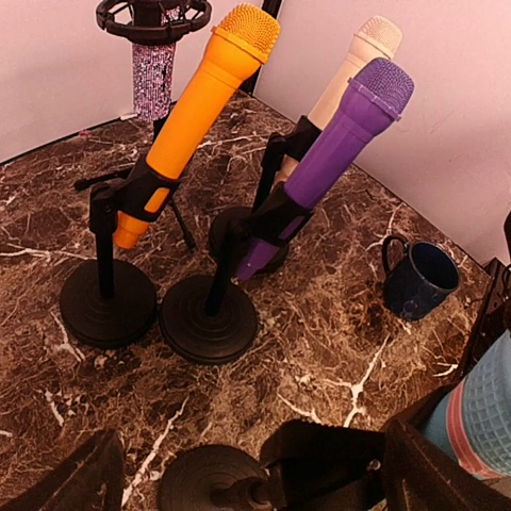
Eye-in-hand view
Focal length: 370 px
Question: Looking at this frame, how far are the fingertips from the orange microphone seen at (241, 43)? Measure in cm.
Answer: Approximately 24.6 cm.

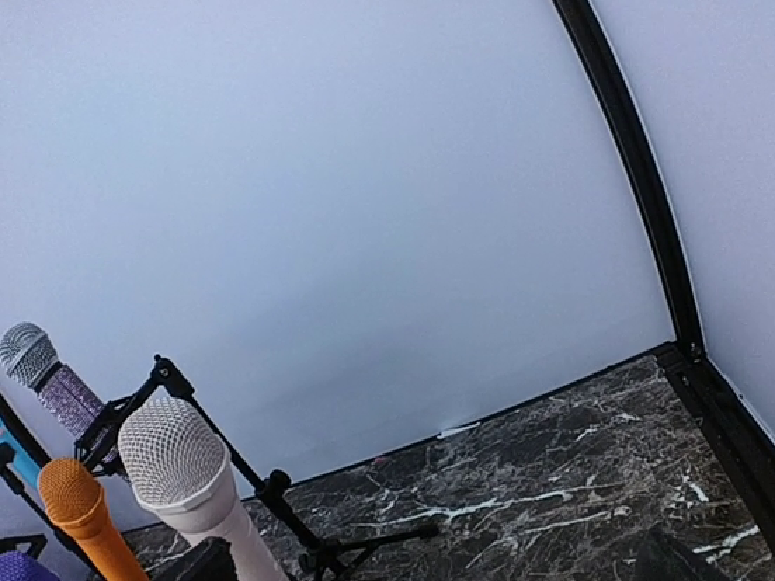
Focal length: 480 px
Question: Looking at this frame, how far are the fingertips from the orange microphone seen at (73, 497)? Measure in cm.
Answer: Approximately 30.2 cm.

